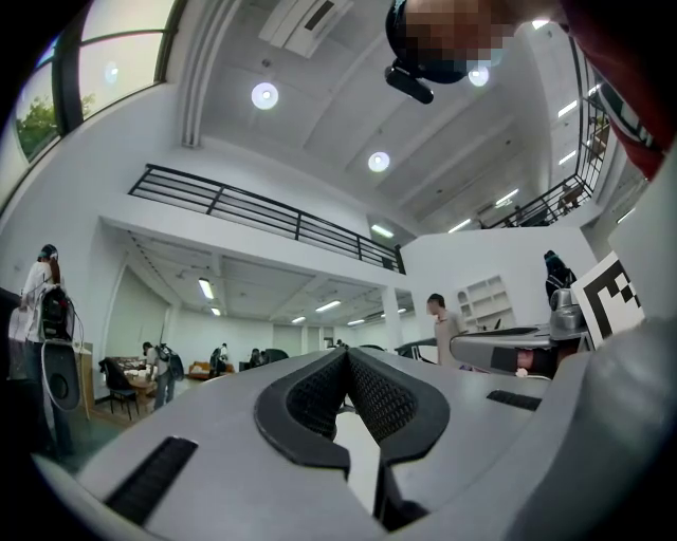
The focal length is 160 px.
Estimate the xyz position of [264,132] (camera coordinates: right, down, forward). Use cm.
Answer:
(-200.1, -353.4, 312.8)

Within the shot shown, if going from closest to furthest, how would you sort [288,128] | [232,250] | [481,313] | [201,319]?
[232,250] → [481,313] → [288,128] → [201,319]

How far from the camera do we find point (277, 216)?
270.4 centimetres

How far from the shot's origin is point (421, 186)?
514.5 cm

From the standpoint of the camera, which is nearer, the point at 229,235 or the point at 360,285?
the point at 229,235

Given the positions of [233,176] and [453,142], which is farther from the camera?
[453,142]

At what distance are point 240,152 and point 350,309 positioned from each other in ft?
18.543

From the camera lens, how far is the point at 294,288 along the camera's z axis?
369.4cm

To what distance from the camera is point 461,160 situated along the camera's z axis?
4.156 meters

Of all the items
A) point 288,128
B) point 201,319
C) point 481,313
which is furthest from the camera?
point 201,319

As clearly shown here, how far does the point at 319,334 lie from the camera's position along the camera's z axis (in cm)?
713.8

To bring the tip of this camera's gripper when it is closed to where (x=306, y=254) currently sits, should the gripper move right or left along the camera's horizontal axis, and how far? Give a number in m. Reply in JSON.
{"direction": "left", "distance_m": 0.584}

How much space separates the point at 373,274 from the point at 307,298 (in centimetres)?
211.3

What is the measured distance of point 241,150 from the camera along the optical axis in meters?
2.609

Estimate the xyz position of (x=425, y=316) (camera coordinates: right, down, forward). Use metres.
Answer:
(1.923, 1.100, 3.368)

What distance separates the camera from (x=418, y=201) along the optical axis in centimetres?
585.2

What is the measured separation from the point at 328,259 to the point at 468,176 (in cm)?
640.3

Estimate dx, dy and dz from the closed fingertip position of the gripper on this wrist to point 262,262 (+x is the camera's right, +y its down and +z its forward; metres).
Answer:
(-1.182, -0.149, 2.098)

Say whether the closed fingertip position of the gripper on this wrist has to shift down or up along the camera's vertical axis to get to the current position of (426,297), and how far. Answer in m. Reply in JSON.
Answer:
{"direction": "down", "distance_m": 0.615}

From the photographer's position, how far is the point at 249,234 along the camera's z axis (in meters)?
2.038

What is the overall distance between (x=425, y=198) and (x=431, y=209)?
0.772m

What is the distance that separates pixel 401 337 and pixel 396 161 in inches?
200.37

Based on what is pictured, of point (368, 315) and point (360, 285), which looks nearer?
point (360, 285)

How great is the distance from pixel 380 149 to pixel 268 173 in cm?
331.5

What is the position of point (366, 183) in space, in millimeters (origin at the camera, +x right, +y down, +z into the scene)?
(821, -2942, 5044)

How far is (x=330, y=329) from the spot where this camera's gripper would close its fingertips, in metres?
8.014

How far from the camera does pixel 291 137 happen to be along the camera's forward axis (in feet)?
11.168
